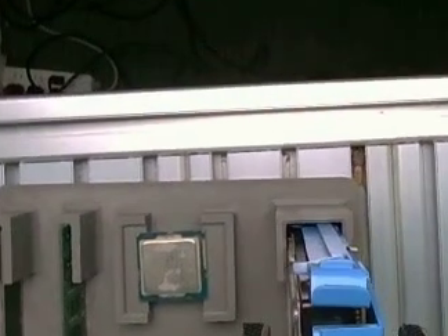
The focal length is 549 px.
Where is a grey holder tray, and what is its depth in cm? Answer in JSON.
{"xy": [243, 213], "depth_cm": 30.6}
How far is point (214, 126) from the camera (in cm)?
31.5
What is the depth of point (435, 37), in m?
1.16
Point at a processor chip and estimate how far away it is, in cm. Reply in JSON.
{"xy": [171, 266], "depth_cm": 29.3}
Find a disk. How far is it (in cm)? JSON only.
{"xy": [334, 328], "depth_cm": 15.8}
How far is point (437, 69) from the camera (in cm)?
116.2
